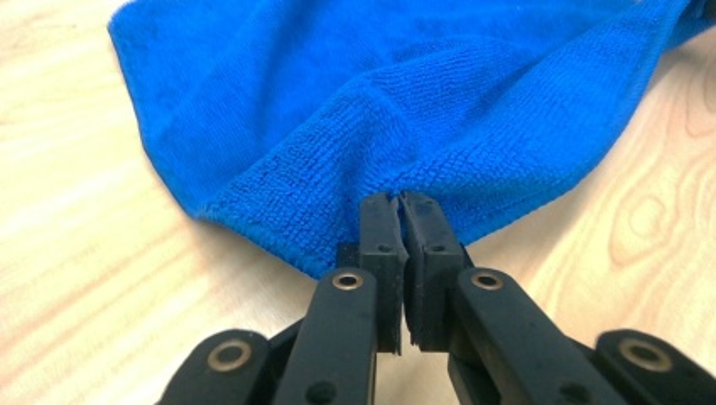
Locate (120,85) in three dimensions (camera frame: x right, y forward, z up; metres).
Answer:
(-0.118, 0.181, 0.059)

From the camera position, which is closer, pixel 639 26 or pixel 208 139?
pixel 208 139

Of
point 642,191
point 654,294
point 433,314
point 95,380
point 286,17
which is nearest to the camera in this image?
point 433,314

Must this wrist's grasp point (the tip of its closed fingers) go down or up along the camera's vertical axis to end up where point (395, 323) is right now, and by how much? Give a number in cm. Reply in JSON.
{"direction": "down", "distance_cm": 1.9}

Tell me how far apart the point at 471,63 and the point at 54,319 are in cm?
19.4

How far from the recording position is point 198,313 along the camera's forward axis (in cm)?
12.5

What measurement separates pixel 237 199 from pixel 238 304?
38mm

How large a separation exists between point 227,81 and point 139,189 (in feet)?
0.204

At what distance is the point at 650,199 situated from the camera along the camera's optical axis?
163 mm

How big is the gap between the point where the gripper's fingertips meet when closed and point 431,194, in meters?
0.017

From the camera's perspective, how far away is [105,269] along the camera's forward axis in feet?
0.431

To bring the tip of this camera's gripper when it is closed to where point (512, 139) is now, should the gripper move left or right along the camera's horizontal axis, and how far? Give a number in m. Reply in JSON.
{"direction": "right", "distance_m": 0.044}

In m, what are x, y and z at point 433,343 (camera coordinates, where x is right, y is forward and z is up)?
(0.016, 0.079, -0.030)

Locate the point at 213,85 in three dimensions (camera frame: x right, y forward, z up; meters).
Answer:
(-0.067, 0.169, 0.054)

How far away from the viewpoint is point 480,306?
0.064 m

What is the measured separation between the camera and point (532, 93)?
0.153m

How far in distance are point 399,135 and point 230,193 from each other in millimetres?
67

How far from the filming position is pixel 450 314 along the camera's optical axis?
0.250 ft

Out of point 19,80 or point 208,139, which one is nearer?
point 208,139

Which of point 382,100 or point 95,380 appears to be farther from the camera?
point 382,100

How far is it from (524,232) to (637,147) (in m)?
0.085

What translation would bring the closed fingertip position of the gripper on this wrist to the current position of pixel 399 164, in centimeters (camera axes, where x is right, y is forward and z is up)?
(0.5, 2.1, 2.1)

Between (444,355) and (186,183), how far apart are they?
0.114 meters

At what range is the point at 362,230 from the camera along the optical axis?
8.8 cm

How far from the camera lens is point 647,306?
0.447ft

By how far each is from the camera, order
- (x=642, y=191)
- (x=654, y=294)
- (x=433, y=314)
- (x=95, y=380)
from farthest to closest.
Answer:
(x=642, y=191), (x=654, y=294), (x=95, y=380), (x=433, y=314)

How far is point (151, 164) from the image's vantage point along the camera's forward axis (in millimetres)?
156
